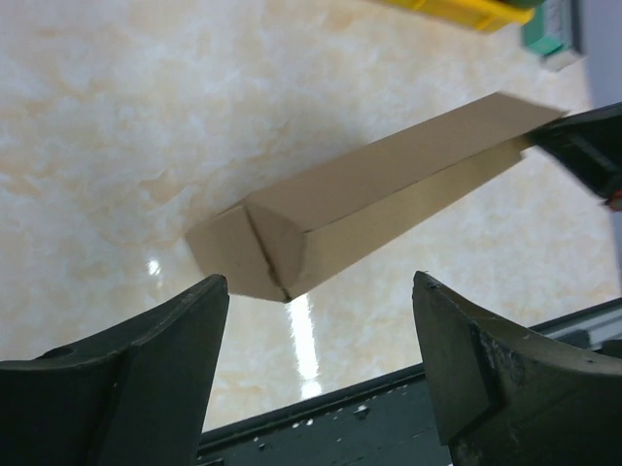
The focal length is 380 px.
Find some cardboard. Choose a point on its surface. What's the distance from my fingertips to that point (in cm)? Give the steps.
Where the fingertips would meet: at (318, 282), depth ≈ 14.9 cm
Cardboard: at (303, 228), depth ≈ 19.4 cm
Forward = object depth - fingertip depth = 19.4 - 14.9 = 4.5 cm
Right of the fingertips ≈ -0.7 cm
Down from the fingertips ≈ -2.2 cm
Total distance = √(forward² + right² + down²) = √(4.5² + (-0.7)² + (-2.2)²) = 5.1 cm
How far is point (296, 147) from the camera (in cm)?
44.2
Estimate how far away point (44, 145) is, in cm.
33.4
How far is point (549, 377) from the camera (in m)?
0.059
